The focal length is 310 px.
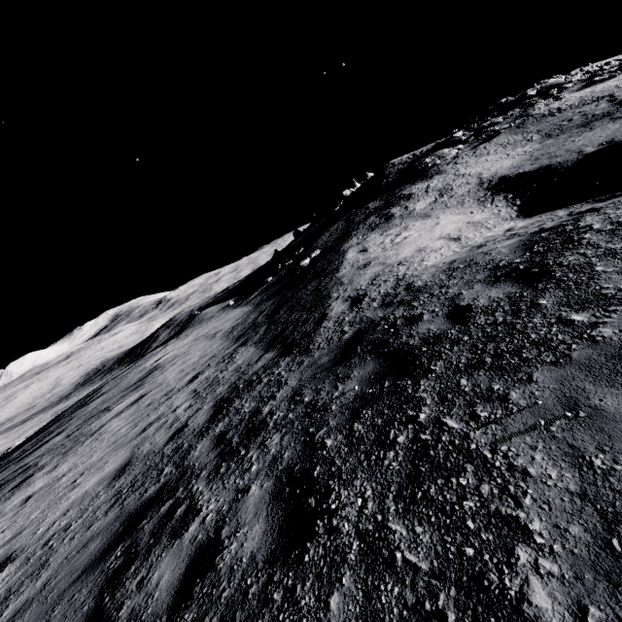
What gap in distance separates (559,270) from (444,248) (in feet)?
16.8

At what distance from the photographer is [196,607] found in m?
2.39

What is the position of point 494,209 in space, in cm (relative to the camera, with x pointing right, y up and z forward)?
(712, 395, 1209)

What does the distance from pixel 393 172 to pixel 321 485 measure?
35530mm

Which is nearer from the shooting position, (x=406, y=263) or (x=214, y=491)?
(x=214, y=491)

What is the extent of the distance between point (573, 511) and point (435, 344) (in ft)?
7.99

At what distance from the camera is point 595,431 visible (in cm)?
190

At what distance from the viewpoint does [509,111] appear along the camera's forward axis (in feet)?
85.4

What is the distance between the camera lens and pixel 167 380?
11.9m

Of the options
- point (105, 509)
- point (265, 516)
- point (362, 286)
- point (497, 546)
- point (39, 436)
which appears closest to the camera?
point (497, 546)

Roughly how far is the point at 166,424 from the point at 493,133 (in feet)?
92.9

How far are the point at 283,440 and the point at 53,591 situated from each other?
3.12 meters

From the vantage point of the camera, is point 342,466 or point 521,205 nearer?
point 342,466

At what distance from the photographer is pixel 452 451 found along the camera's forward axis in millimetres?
2359

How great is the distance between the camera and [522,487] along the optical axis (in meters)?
1.85

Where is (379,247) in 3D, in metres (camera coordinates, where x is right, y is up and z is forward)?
(2.84, 2.64, 12.91)

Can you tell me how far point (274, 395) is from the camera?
549 cm

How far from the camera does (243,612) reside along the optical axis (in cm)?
214

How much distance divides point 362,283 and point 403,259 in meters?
1.50

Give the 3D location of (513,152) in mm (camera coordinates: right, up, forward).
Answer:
(11932, 9357, 18312)

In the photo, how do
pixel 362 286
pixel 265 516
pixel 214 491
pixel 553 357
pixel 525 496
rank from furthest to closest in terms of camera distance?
1. pixel 362 286
2. pixel 214 491
3. pixel 265 516
4. pixel 553 357
5. pixel 525 496

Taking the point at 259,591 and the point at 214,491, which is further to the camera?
the point at 214,491

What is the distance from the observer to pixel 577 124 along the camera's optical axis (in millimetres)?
16609
